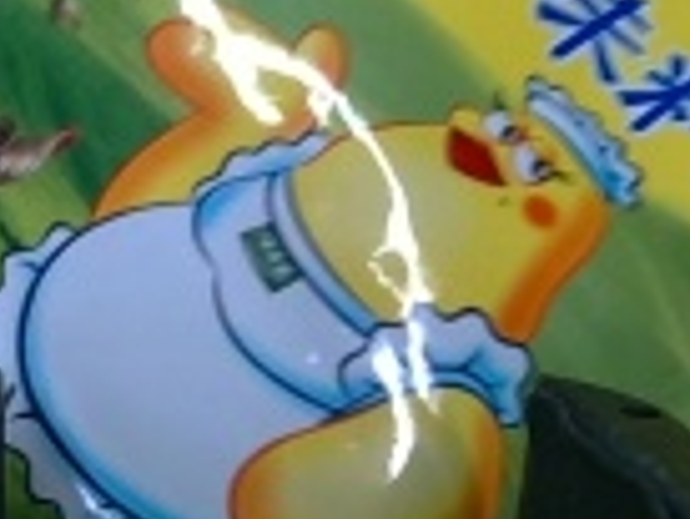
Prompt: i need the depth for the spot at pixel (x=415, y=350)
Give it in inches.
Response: about 4.6 inches

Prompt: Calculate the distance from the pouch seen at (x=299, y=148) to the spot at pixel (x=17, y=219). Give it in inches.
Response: about 1.2 inches

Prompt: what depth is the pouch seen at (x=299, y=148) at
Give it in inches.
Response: about 4.8 inches

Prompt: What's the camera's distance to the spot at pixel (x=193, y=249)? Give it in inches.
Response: about 4.5 inches

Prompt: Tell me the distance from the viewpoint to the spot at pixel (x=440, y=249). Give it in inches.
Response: about 4.8 inches

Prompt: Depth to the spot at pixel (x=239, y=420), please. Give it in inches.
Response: about 4.3 inches

